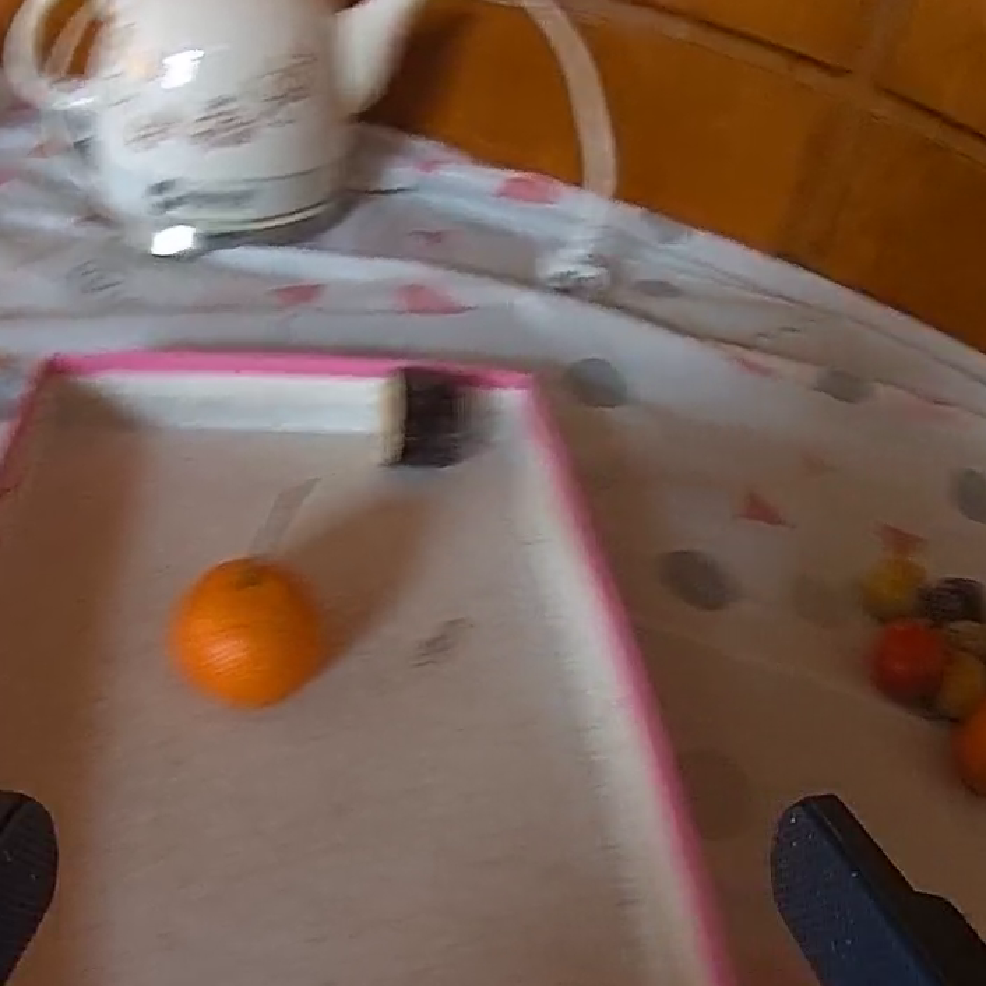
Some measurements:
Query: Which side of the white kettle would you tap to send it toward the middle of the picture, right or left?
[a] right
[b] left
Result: [b]
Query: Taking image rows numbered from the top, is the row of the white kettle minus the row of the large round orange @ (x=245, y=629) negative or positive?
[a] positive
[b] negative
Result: [b]
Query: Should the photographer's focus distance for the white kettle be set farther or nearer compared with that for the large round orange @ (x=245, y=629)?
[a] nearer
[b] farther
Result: [b]
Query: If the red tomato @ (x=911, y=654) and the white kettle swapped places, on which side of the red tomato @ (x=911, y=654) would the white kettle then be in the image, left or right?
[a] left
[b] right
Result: [b]
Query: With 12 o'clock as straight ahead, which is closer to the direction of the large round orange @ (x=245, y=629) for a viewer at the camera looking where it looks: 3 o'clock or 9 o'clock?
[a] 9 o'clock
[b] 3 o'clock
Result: [a]
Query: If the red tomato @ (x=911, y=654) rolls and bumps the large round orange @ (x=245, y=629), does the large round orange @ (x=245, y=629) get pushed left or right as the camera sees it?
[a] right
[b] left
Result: [b]
